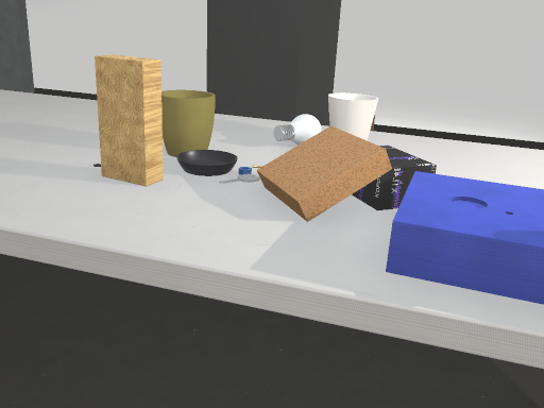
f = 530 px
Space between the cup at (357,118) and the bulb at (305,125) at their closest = 2 centimeters
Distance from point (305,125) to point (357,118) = 9 centimeters
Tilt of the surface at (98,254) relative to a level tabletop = 89°
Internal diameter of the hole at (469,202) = 3 centimeters
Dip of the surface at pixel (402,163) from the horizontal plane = 2°
